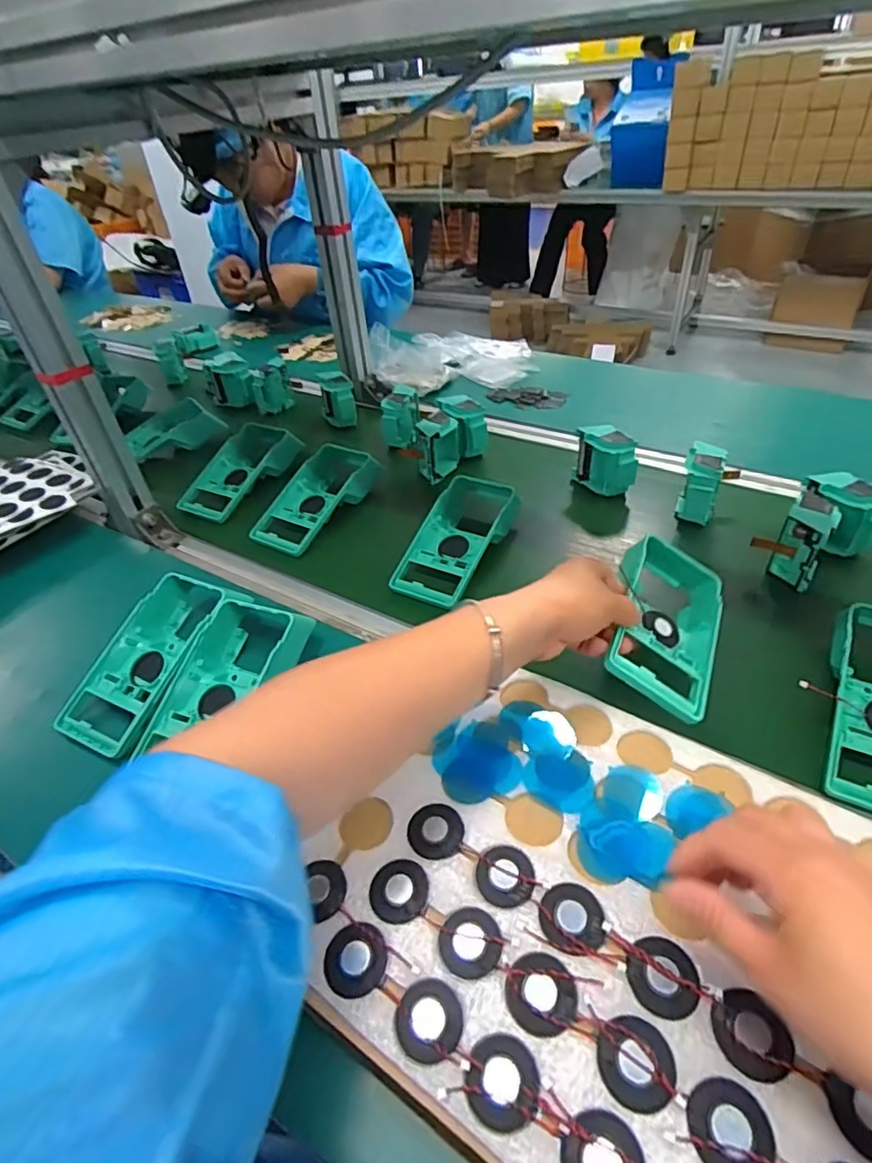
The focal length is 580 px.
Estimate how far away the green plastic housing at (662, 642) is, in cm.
49.2
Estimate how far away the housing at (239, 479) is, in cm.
82.3
